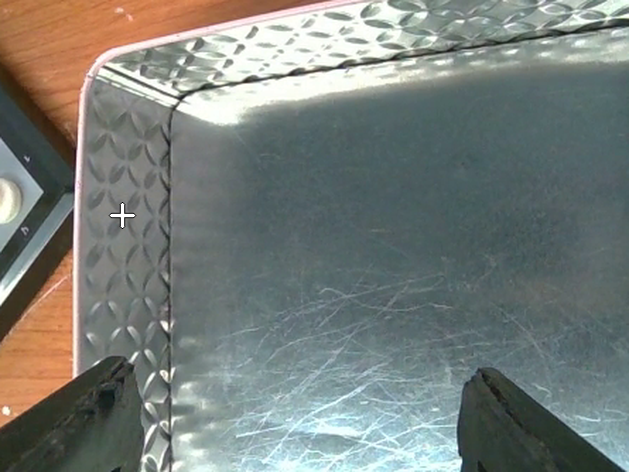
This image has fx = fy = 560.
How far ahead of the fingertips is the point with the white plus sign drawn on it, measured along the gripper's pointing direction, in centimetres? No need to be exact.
8
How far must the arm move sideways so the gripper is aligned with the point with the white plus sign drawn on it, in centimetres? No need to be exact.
left 6
